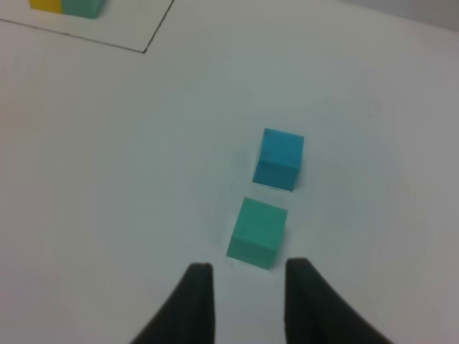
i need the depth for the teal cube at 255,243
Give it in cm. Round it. It's 35 cm away.
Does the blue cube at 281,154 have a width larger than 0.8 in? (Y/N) Y
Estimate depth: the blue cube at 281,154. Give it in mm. Approximately 409 mm.
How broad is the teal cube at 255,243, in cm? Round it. Looks like 4 cm.
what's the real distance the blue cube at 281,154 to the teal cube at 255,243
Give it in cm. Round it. The distance is about 10 cm.
